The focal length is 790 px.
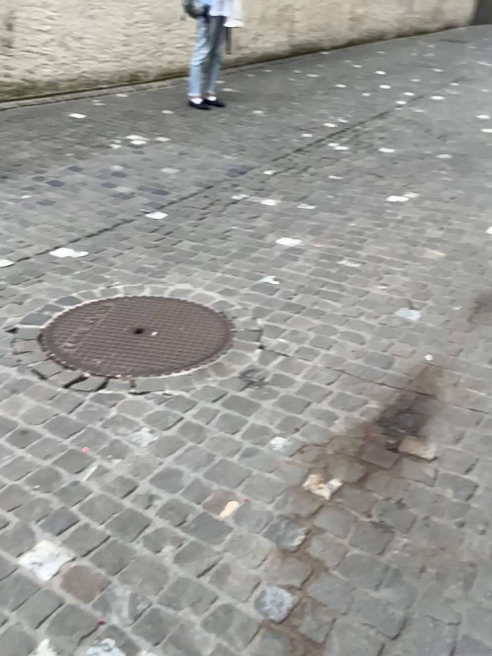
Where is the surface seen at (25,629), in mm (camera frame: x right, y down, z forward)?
(-465, 637, 1683)

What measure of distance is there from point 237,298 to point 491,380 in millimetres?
1097

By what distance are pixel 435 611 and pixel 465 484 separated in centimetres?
48

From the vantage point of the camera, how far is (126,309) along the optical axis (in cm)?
317

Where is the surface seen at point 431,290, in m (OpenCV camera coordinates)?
(0.81, -0.16, 3.48)

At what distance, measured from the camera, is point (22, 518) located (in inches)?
78.8

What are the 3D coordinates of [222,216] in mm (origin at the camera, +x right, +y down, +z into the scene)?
(-127, -619, 4363)

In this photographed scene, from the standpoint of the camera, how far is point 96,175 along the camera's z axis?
489 centimetres

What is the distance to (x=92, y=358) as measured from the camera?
2.80 metres

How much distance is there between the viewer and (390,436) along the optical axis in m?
2.46

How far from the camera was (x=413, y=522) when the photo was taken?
2.11m

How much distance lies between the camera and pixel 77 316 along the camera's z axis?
308cm

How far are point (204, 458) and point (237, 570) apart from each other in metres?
0.45

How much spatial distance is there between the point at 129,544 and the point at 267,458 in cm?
53

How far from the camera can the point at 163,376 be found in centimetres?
272

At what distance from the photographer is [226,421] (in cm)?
249
